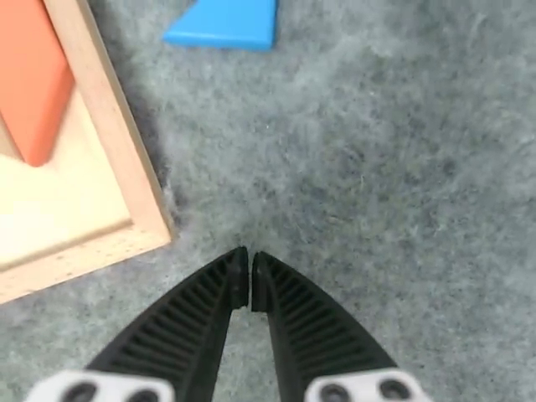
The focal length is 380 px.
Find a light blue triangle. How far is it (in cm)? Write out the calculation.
Pixel: (231, 21)
Edges: (170, 25), (275, 25)
Size in the image = 275 - 170 = 105 px
Real size ≈ 3.2 cm
Depth = focal length × real size / size in the image = 380 × 3.2 / 105 = 11.6 cm
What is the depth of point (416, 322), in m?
0.135
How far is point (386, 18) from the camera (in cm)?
12.3
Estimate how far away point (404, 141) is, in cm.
12.8
